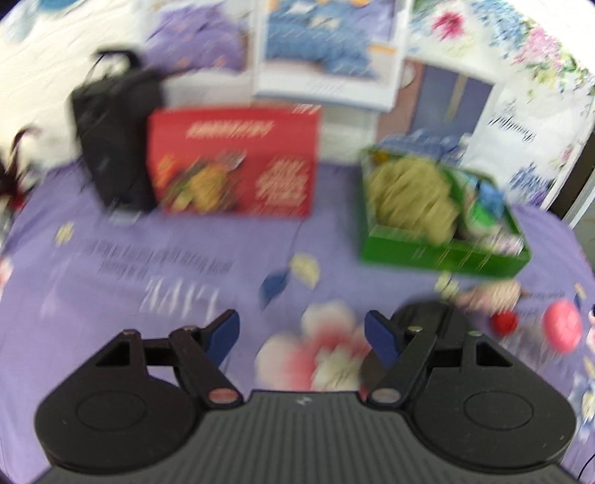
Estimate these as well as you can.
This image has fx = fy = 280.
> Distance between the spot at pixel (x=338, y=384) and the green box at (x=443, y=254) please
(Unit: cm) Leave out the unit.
21.6
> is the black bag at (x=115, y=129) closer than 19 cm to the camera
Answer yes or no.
No
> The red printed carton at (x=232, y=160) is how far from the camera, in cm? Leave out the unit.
33.6
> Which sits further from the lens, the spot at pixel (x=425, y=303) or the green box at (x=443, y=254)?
green box at (x=443, y=254)
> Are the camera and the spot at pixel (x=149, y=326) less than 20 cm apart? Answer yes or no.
No
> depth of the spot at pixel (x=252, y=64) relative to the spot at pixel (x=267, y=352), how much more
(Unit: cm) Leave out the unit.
6.3
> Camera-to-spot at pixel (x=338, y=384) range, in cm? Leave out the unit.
26.5
